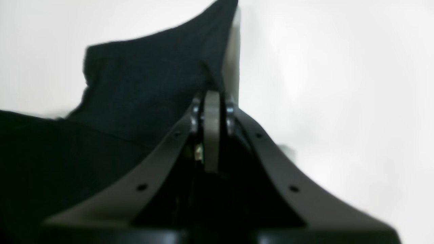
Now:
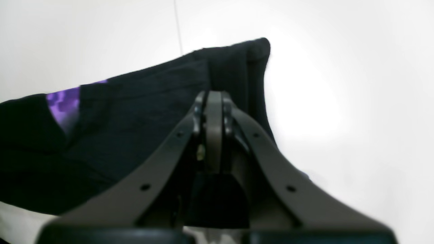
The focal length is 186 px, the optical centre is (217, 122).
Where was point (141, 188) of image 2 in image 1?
on the gripper
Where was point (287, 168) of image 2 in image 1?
on the gripper
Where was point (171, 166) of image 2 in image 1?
on the gripper
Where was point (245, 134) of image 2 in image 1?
on the gripper
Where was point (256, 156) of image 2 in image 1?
on the gripper
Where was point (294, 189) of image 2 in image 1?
on the gripper
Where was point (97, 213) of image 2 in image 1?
on the gripper
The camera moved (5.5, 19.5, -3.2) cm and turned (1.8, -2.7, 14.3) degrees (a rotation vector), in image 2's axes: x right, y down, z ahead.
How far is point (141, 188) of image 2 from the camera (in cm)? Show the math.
Same point in image 1: it moves with the camera, so can't triangulate
Depth by eye ~ 5.8 cm
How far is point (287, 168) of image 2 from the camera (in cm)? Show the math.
Same point in image 1: it moves with the camera, so can't triangulate
Depth by eye ~ 6.6 cm
